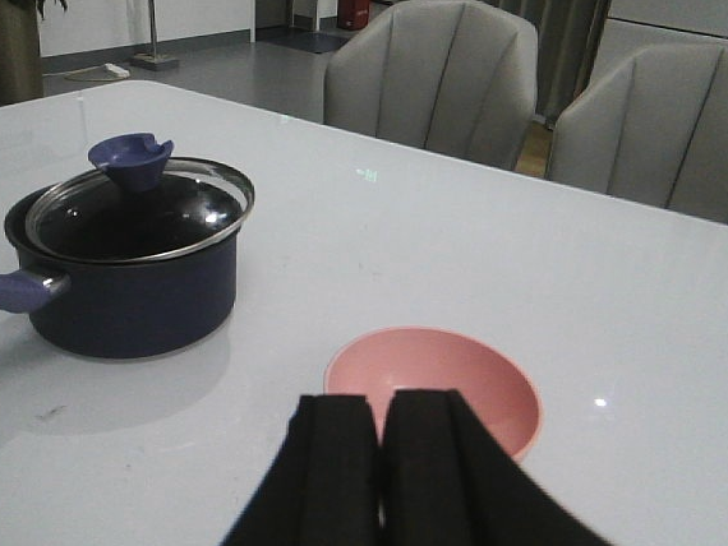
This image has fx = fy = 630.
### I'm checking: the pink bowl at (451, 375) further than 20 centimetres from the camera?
Yes.

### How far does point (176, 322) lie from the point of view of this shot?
Roughly 47.4 centimetres.

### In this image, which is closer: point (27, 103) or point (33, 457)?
Point (33, 457).

